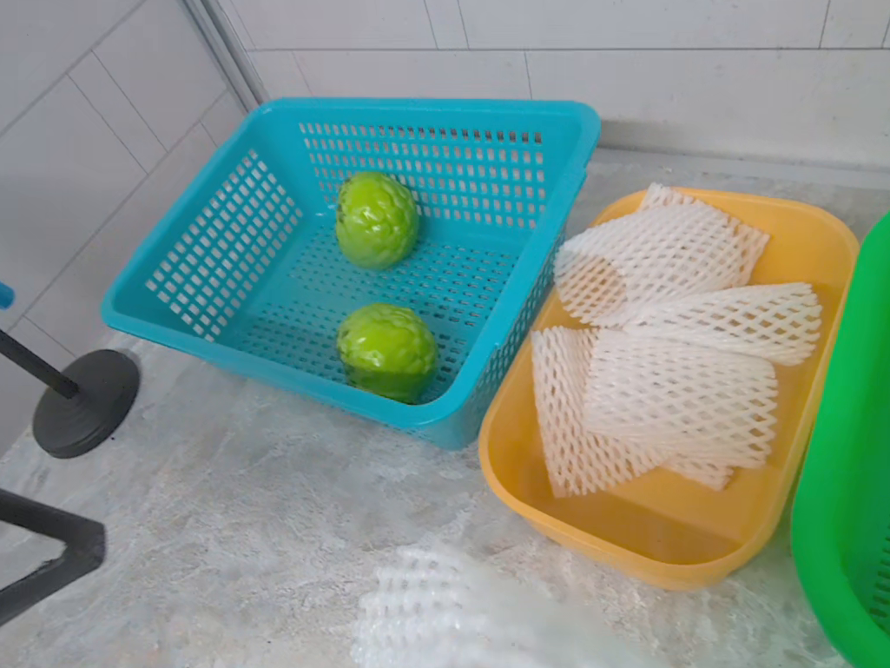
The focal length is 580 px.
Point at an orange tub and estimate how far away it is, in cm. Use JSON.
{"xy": [668, 528], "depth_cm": 35.6}
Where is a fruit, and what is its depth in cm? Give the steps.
Pixel: (379, 221)
Edges: (336, 218), (419, 223)
Size in the image = √((419 − 336)² + (223 − 218)²) = 83 px
True size ≈ 7.2 cm
Depth = focal length × true size / size in the image = 580 × 7.2 / 83 = 50.3 cm
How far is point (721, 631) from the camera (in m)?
0.324
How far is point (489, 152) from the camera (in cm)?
47.2
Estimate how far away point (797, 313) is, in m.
0.324
